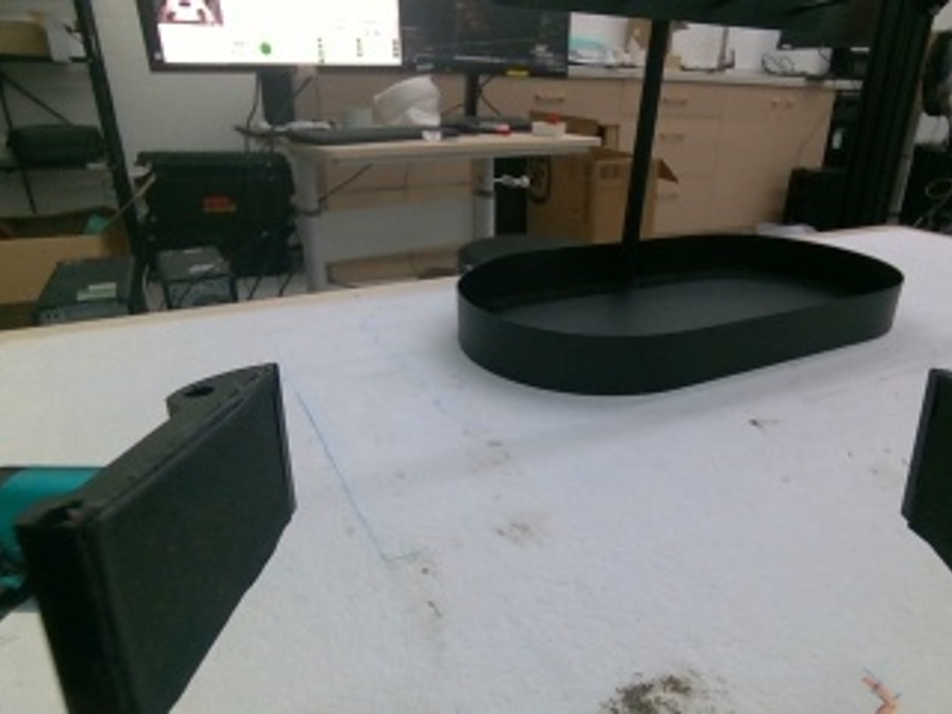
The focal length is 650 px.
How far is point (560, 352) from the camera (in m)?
0.296
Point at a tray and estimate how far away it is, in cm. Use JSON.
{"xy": [673, 310], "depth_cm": 41.9}
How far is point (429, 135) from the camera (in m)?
1.568
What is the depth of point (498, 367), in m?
0.318
